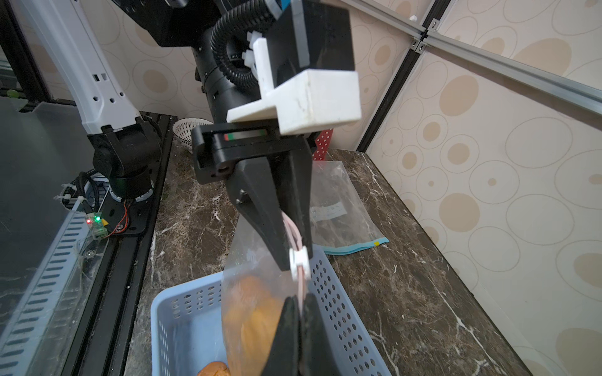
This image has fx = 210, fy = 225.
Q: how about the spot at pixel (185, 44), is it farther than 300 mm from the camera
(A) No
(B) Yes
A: A
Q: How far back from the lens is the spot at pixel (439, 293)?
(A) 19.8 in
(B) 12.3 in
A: A
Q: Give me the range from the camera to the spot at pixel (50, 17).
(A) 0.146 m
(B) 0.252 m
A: B
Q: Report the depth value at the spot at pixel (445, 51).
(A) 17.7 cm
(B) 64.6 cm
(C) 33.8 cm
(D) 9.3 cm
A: B
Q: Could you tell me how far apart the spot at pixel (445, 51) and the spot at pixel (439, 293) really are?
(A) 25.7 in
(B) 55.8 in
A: A
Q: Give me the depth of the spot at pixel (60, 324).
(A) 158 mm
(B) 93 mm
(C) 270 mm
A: C
